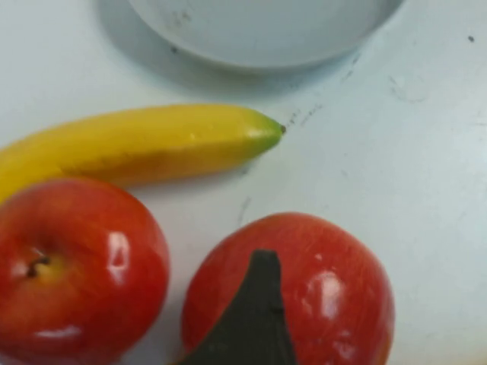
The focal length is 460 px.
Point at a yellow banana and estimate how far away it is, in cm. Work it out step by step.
Pixel: (145, 145)
Endpoints: (135, 109), (145, 183)
Span in pixels = √((145 − 135)² + (183 − 109)²) = 75 px
True span ≈ 3.7 cm
Distance = focal length × true span ÷ span in pixels = 460 × 3.7 ÷ 75 = 22.7 cm
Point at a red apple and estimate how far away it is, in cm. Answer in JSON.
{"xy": [304, 293], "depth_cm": 14.6}
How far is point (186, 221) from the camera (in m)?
0.246
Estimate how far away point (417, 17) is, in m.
0.287
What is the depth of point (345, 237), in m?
0.167
